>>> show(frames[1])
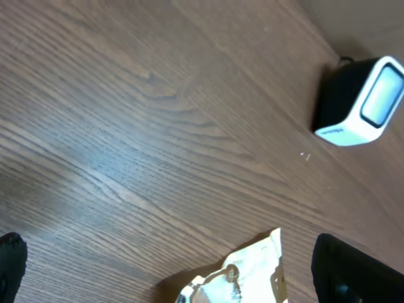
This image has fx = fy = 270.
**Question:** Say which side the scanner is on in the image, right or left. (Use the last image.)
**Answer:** right

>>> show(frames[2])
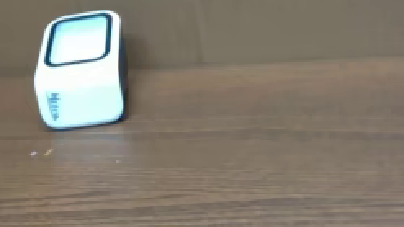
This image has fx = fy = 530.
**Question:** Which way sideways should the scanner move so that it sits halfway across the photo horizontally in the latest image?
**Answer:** right

